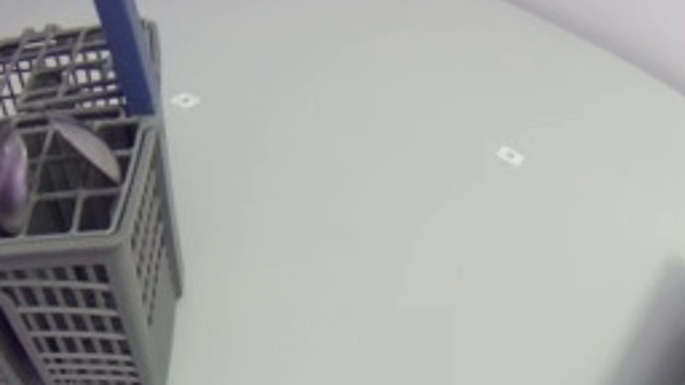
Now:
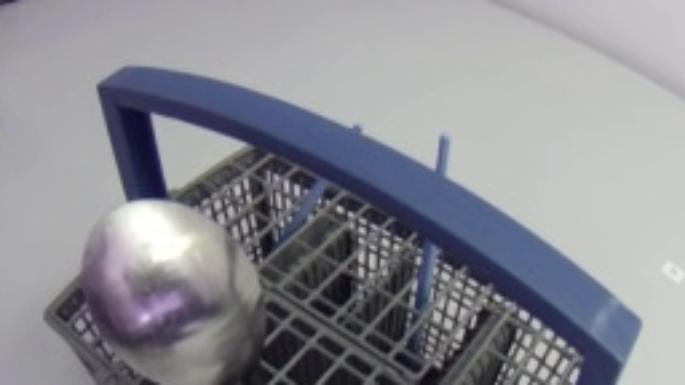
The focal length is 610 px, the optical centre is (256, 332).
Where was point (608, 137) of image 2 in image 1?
[440, 42]
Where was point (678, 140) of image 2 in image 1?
[520, 45]
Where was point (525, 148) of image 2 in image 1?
[344, 53]
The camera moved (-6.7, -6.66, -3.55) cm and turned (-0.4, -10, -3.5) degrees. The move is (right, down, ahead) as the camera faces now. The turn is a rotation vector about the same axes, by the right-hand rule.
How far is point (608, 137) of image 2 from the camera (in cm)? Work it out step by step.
Same point in image 1: (440, 42)
Lens distortion: too large to triangulate
Depth: about 47.3 cm
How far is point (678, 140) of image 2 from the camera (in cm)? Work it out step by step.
Same point in image 1: (520, 45)
Lens distortion: too large to triangulate
Depth: about 46.5 cm
